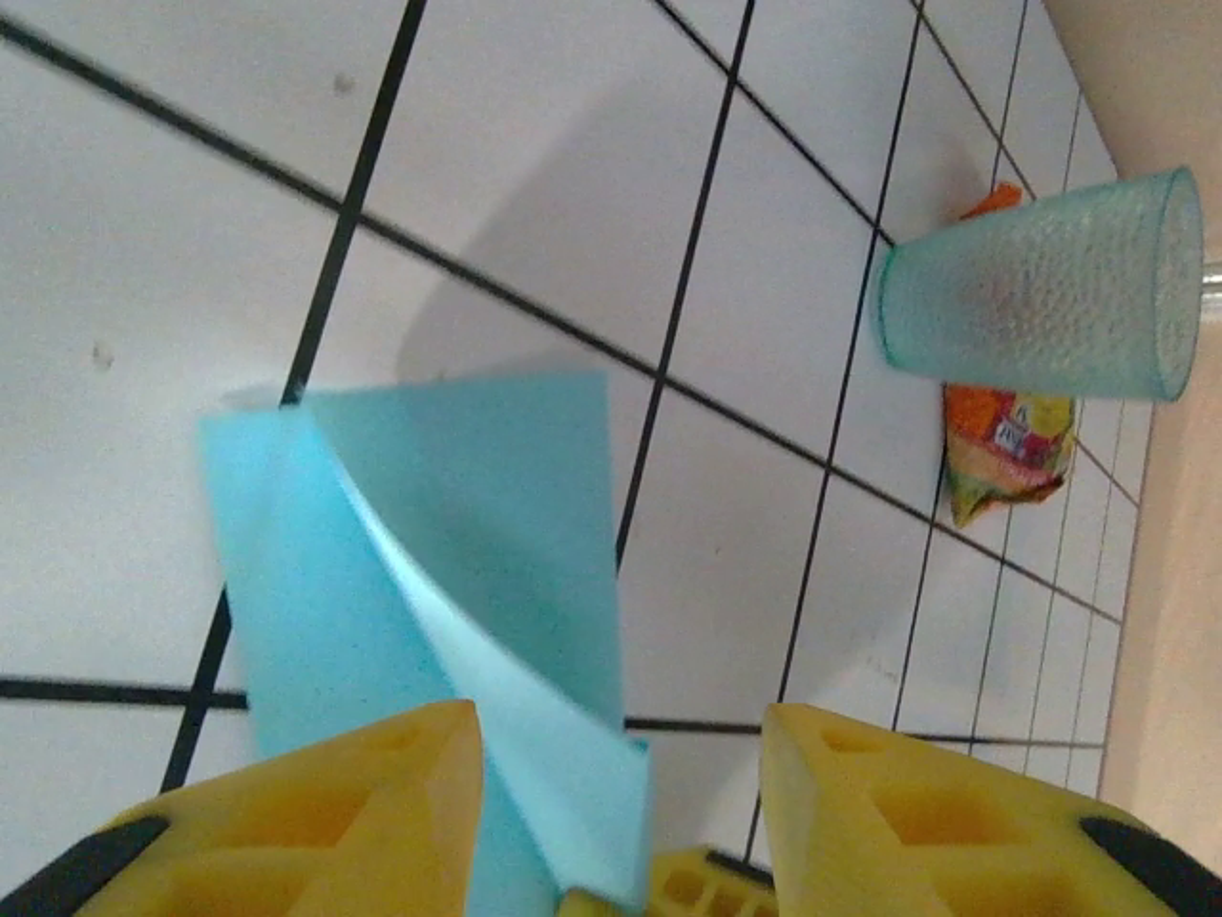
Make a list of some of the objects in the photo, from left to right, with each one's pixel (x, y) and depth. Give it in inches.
1. light blue folded paper: [384, 553]; 6.4 in
2. orange snack packet: [1001, 446]; 13.7 in
3. teal plastic cup: [1091, 291]; 9.4 in

